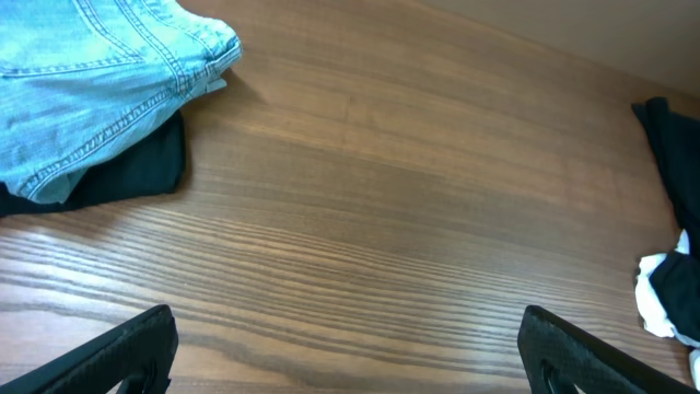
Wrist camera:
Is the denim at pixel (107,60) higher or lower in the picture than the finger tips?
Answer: higher
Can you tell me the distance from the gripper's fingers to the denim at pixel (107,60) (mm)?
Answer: 355 mm
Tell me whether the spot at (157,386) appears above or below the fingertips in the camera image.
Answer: below
